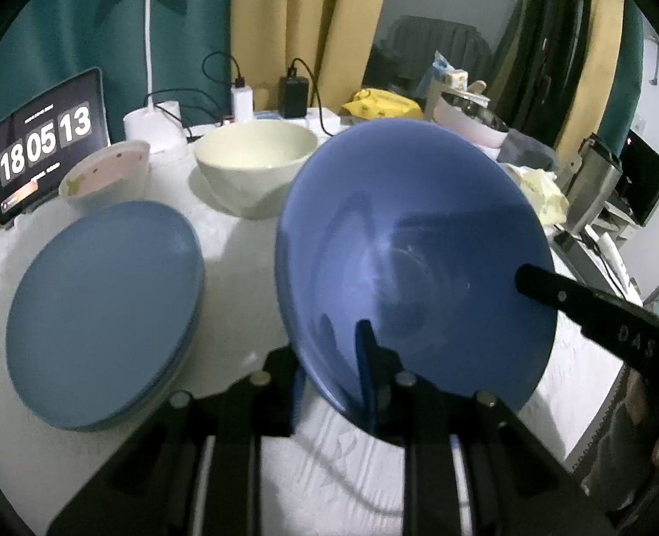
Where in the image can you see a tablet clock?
[45, 141]

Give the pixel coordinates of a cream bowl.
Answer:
(255, 164)

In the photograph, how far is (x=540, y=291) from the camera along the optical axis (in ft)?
0.385

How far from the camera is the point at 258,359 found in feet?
0.523

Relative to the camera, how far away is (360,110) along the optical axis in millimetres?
385

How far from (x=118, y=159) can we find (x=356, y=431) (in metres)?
0.374

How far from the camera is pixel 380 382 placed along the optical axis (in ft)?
0.251

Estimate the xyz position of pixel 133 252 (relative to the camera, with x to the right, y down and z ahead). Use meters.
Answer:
(-0.165, -0.012, 0.180)

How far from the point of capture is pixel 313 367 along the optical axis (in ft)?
0.267

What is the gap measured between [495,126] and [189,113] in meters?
0.498

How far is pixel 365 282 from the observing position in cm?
17.2

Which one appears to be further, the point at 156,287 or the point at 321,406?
the point at 156,287

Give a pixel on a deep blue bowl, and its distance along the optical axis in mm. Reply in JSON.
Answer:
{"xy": [418, 251], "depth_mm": 185}

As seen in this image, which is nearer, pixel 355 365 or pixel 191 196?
pixel 355 365

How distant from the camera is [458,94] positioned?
36.6 cm

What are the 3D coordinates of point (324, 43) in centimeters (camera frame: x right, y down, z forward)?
(-0.8, -38.0, 33.4)

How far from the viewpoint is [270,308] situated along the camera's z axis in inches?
7.31

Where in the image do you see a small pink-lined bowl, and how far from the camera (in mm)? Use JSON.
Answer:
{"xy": [107, 173], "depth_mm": 230}

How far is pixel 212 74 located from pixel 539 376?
548mm

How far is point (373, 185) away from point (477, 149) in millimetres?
75

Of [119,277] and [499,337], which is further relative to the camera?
[119,277]
